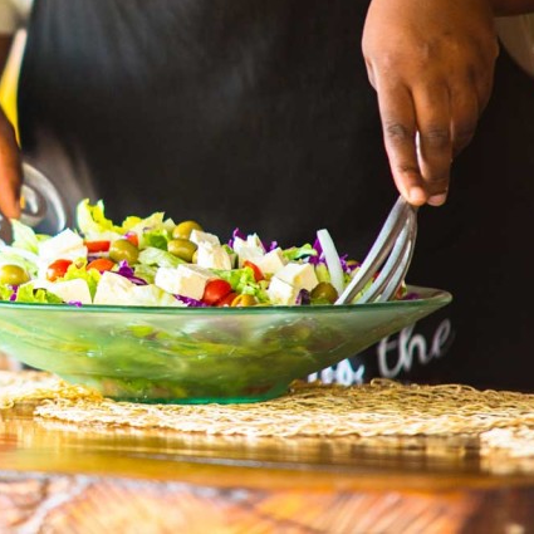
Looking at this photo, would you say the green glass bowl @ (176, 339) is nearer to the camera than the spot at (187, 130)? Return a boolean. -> true
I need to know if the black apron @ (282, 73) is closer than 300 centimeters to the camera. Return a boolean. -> true
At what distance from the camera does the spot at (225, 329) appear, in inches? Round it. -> 50 inches, roughly.
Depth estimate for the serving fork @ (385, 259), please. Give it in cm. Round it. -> It's about 132 centimeters away.
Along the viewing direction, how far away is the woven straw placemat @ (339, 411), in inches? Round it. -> Its depth is about 52 inches.
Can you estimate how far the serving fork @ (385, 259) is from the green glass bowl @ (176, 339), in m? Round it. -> Close to 0.15 meters.
